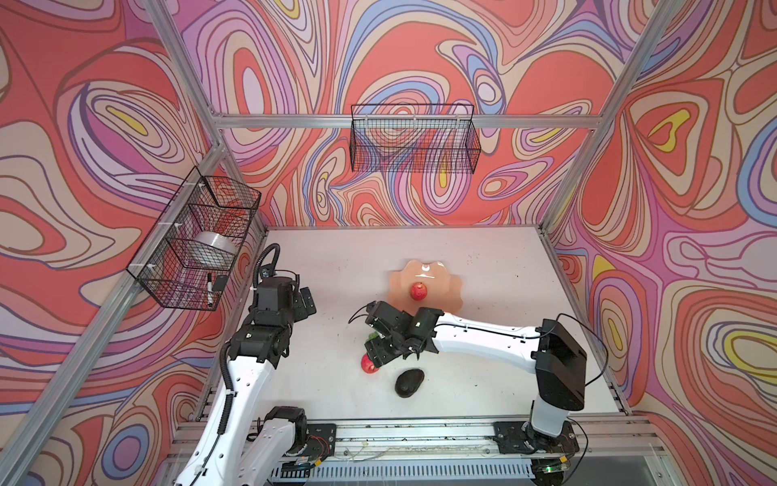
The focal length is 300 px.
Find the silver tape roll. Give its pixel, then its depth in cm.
(213, 243), 75.1 cm
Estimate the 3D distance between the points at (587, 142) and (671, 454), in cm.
90.0
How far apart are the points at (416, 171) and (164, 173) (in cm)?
76.1
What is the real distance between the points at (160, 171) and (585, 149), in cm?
125.4
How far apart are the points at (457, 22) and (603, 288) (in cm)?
88.7
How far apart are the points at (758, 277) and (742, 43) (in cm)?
44.9
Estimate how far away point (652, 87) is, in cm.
77.6
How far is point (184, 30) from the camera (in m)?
0.748
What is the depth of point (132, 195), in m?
0.646
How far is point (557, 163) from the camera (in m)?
1.073
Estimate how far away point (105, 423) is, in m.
0.571
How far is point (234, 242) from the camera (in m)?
0.759
